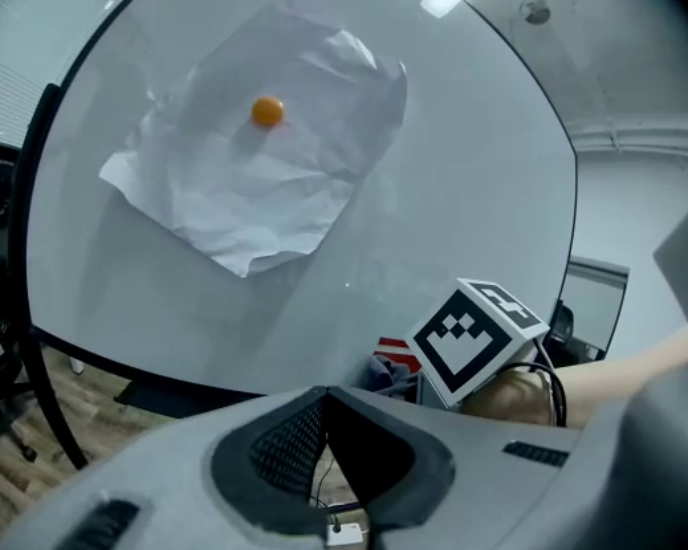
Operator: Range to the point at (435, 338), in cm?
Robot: 14.1 centimeters
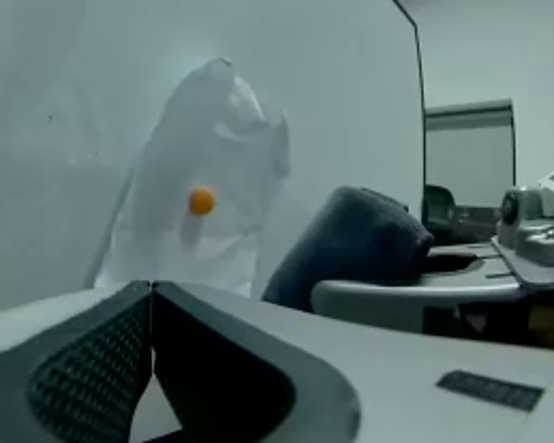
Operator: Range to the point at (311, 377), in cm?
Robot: 7.3 centimeters
